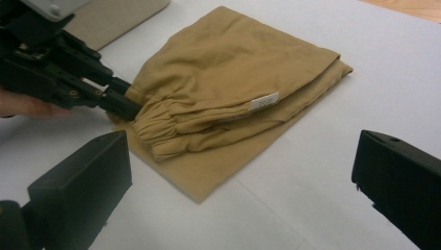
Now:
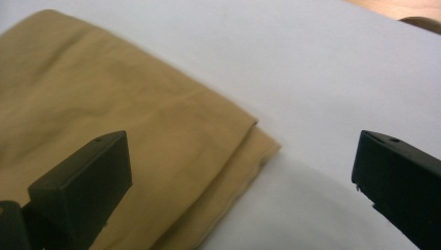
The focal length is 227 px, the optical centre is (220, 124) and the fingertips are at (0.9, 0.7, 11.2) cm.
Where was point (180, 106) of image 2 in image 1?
[296, 50]
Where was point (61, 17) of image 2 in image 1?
[229, 9]
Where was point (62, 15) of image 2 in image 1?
[229, 9]
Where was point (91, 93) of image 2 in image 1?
[246, 43]
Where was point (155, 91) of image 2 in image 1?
[281, 44]
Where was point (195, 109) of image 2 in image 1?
[305, 51]
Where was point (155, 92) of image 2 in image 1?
[281, 45]
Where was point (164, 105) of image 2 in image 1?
[287, 50]
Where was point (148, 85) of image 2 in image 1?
[277, 42]
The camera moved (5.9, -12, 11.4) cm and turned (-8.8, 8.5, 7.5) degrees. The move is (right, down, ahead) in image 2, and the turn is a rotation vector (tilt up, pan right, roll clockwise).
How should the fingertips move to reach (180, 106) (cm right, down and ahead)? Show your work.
In image 1: (296, 50)
Lens distortion: small
With the camera's turn undone = (296, 50) rotated by (8.8, -8.5, -7.5) degrees = (251, 5)
Parallax in y = 5 - 106 = -101 px
Pixels from centre = 5 - 124 = -119 px
Depth = (focal length · move down - pixels from centre · move ahead) / parallax = (227 · (-12) - (-119) · 11.4) / (-101) = (-2724 - (-1356.6)) / (-101) = -1367.4 / (-101) = 13.5 cm
Right of the camera = (x - centre x) · depth / focal length = (180 - 220) · 13.5 / 227 = -2.4 cm
Down from the camera = (y - centre y) · depth / focal length = (106 - 124) · 13.5 / 227 = -1.1 cm
Offset = (right, down, depth) - fingertips = (-2.4, -1.1, 13.5) - (0.9, 0.7, 11.2) = (-3.3, -1.8, 2.3) cm
Between the fingers? no
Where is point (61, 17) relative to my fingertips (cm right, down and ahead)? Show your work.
In image 1: (229, 9)
Lens distortion: small
With the camera's turn undone = (229, 9) rotated by (8.8, -8.5, -7.5) degrees = (175, -38)
Parallax in x = 175 - 61 = 114 px
Pixels from centre = 175 - 220 = -45 px
Depth = (focal length · move right - pixels from centre · move ahead) / parallax = (227 · 5.9 - (-45) · 11.4) / 114 = (1339.3 - (-513)) / 114 = 1852.3 / 114 = 16.2 cm
Right of the camera ≈ -11.4 cm
Down from the camera ≈ -7.8 cm
Offset = (right, down, depth) - fingertips = (-11.4, -7.8, 16.2) - (0.9, 0.7, 11.2) = (-12.3, -8.5, 5.0) cm
Between the fingers? no
